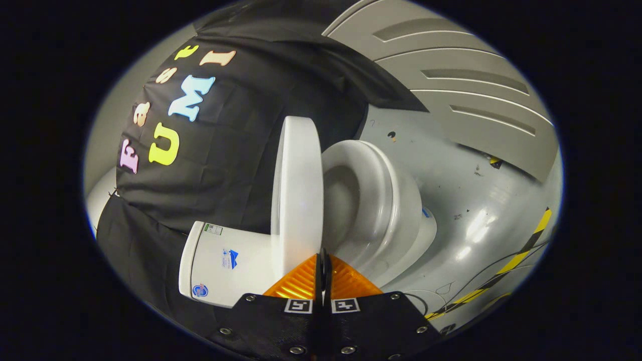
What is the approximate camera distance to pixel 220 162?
91.0cm

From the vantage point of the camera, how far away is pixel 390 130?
82.9 cm

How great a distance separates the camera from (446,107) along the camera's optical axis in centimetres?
26.6

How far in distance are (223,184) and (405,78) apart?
3.777ft

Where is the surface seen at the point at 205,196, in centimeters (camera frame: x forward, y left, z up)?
(93.2, 85.8, -7.6)

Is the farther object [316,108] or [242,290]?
[316,108]

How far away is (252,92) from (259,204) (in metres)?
0.893

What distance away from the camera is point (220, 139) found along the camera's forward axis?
85.8cm

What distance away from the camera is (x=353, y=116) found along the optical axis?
1.092 meters

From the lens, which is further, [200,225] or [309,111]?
[309,111]

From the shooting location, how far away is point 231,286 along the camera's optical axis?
31.2cm

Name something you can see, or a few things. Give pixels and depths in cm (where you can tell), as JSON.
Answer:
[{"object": "grey panelled door", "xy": [451, 65]}, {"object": "tank", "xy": [225, 260], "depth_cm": 37.7}, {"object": "toilet lid", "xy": [297, 195]}, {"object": "bowl", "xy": [351, 200]}, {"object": "grey floor", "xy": [451, 165], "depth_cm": 50.6}, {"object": "black cloth wall", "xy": [225, 150], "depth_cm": 89.7}]

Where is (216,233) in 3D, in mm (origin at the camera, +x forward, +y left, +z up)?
(447, 375, -179)

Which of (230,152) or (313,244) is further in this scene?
(230,152)

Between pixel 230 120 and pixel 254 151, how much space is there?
29.6 centimetres

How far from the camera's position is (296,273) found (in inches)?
4.13

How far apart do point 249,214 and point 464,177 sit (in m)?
1.284

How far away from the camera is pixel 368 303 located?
0.062 m
